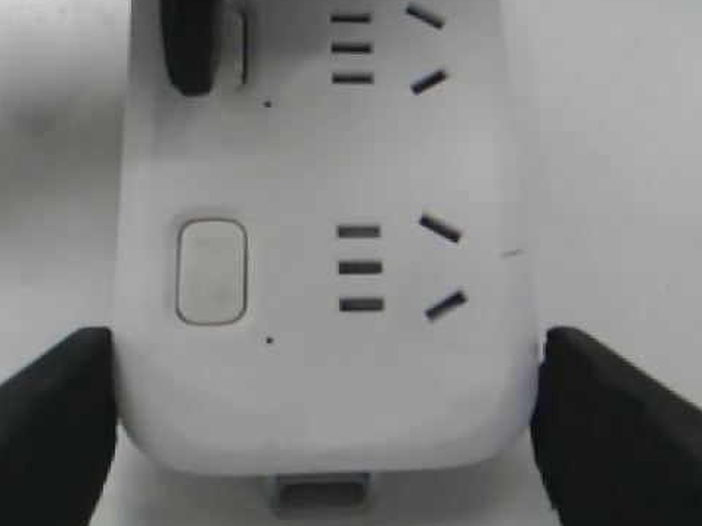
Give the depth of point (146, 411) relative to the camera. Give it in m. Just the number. 0.117
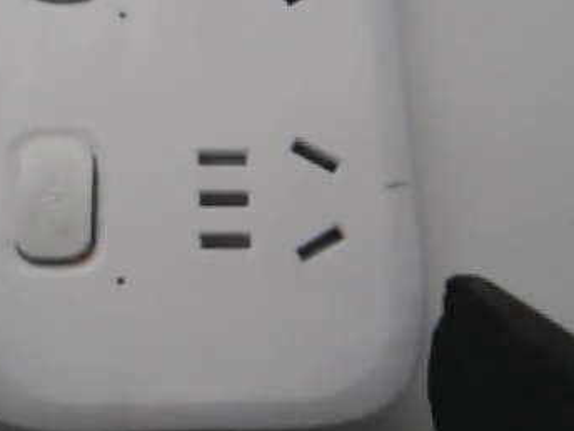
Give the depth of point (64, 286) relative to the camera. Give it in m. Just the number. 0.117
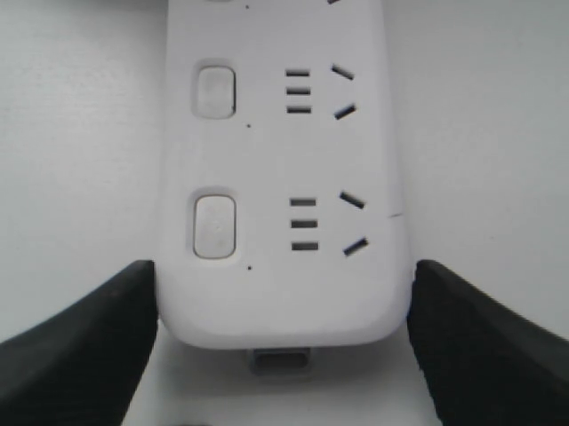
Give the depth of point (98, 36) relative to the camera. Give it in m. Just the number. 0.171
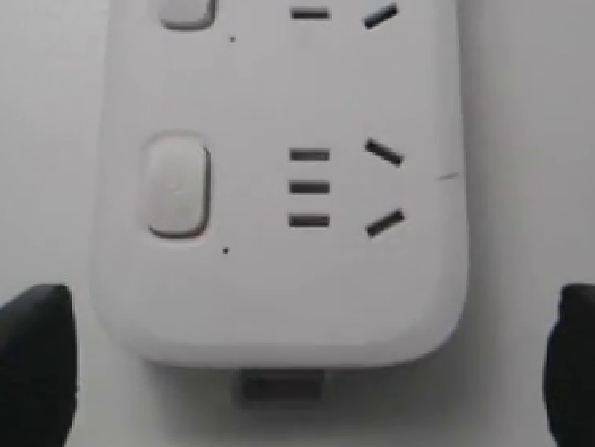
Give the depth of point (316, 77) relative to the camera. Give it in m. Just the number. 0.155
